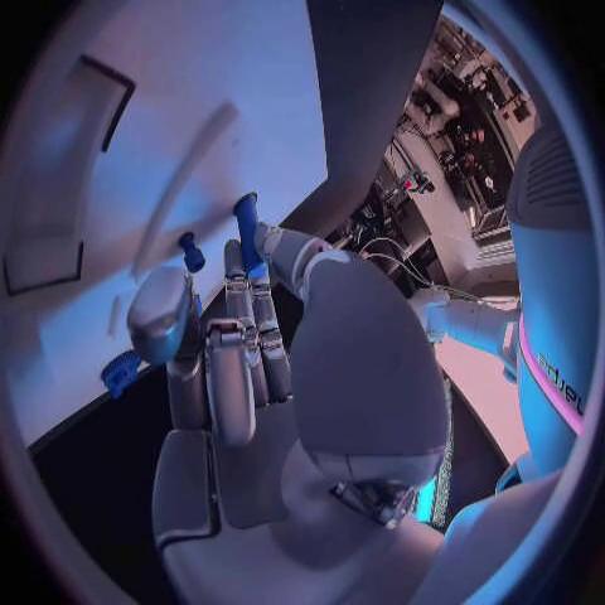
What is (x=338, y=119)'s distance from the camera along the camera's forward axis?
0.109 m

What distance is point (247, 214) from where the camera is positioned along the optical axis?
0.110 metres

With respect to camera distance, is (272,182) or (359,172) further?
(359,172)

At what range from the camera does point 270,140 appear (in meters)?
0.090

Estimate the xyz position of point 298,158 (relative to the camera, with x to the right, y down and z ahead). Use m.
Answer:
(0.000, -0.097, 0.124)

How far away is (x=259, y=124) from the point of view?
0.245 feet

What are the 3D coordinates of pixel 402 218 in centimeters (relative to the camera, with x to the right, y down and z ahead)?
(96.0, -61.2, 131.2)

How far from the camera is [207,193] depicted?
8.5cm

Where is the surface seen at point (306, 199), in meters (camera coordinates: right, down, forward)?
(0.012, -0.109, 0.210)

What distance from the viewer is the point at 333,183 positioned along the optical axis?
0.225 meters

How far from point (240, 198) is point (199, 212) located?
0.110ft

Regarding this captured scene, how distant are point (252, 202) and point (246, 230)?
0.064ft

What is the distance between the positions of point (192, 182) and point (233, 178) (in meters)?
0.030

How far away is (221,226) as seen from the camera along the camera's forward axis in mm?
122

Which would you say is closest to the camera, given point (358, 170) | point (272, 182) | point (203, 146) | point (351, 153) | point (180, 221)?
point (203, 146)

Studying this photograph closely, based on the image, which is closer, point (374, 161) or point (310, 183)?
point (310, 183)

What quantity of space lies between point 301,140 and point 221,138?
6.9 centimetres

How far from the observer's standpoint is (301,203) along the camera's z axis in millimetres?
209

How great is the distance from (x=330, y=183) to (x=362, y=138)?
0.070m

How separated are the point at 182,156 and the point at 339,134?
138mm

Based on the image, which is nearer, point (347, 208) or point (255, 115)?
point (255, 115)

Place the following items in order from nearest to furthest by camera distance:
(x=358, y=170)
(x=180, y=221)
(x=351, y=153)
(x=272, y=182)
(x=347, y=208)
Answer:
(x=180, y=221) < (x=272, y=182) < (x=351, y=153) < (x=358, y=170) < (x=347, y=208)

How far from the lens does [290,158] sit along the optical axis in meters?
0.118
